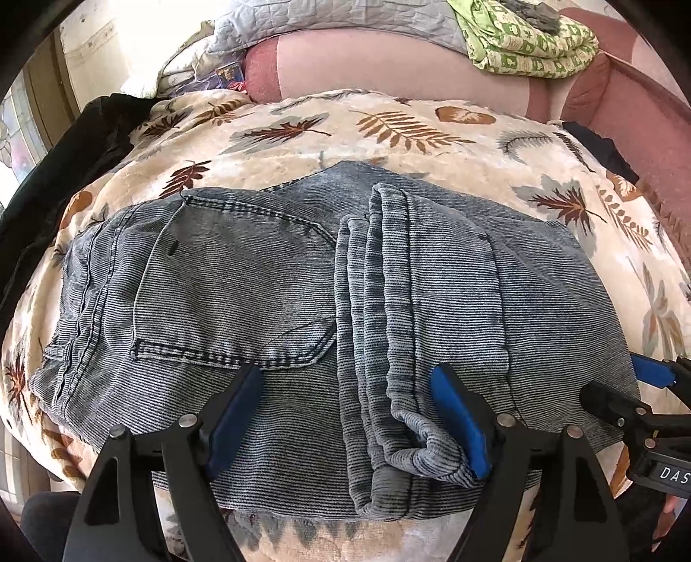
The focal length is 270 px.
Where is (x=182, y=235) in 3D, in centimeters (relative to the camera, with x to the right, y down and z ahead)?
(-9.2, -3.5, 12.9)

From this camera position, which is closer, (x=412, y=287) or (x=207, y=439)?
(x=207, y=439)

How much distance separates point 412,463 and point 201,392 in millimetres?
90

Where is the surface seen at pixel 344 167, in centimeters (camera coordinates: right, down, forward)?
(0.1, -10.8, 20.4)

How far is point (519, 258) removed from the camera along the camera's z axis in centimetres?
13.4

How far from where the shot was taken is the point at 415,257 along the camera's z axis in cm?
13.0

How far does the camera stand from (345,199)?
0.181 meters

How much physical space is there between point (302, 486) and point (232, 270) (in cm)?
11.0

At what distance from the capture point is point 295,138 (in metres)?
0.289

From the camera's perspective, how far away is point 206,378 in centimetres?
10.4

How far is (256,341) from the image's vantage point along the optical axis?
0.398ft

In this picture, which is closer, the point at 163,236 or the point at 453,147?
the point at 163,236

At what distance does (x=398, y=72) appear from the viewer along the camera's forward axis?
0.416 metres

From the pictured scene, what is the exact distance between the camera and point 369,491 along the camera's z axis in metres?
0.079

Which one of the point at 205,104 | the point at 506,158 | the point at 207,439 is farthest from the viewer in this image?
the point at 205,104

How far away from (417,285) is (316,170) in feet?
0.577

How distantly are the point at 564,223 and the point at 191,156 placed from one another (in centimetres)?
47.1

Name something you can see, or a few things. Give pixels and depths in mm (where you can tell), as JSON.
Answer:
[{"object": "green patterned cloth", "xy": [531, 39]}, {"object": "grey quilt", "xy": [323, 21]}, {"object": "cream leaf-print blanket", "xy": [389, 129], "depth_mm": 300}, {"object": "back pocket", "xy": [241, 294], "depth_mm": 128}]
